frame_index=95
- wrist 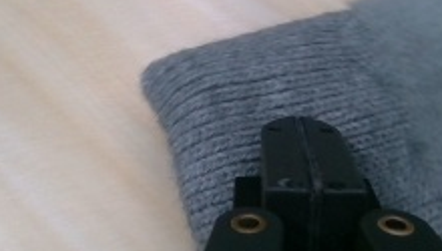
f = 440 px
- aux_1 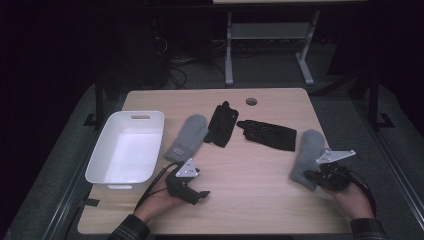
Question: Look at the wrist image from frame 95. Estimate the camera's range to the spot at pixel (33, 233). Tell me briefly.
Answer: Looks like 13.4 centimeters.

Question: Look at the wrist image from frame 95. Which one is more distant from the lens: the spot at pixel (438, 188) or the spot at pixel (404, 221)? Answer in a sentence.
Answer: The spot at pixel (438, 188) is farther.

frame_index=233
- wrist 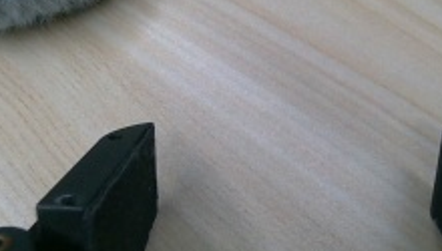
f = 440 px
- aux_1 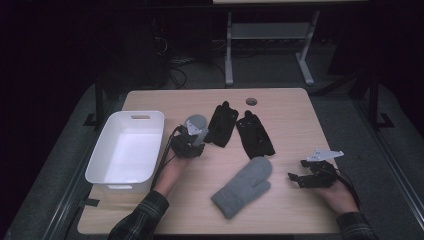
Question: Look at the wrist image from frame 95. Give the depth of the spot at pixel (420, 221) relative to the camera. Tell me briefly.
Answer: Depth: 7.1 centimeters.

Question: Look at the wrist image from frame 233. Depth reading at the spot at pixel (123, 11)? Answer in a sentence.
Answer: The spot at pixel (123, 11) sits about 13.9 centimeters away.

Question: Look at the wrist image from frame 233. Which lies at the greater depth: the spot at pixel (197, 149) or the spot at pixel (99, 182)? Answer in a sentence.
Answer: That would be the spot at pixel (197, 149).

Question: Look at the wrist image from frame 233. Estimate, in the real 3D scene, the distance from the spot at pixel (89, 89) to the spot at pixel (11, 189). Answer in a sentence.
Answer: I get 3.3 centimeters.

